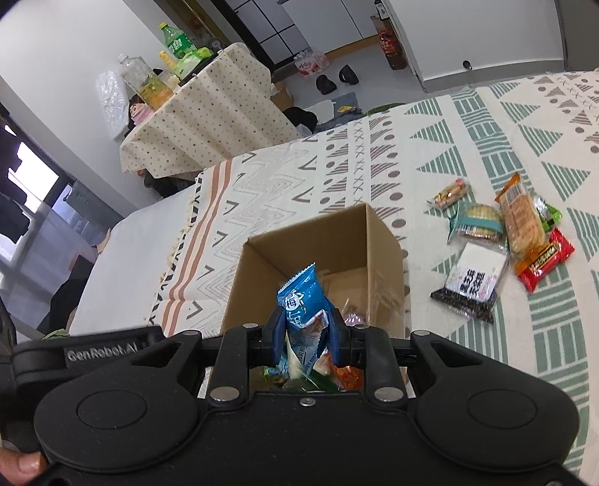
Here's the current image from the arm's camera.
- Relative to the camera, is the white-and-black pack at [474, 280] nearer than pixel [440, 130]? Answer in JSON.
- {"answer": true}
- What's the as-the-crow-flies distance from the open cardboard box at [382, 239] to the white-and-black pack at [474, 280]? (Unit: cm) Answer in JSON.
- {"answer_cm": 10.0}
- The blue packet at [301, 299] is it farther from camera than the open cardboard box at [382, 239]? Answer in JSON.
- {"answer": false}
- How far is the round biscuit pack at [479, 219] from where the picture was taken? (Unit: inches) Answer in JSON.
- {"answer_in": 10.5}
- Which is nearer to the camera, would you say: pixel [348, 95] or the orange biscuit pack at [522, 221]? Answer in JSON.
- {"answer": "orange biscuit pack at [522, 221]"}
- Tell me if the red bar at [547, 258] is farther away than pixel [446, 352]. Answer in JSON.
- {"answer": true}
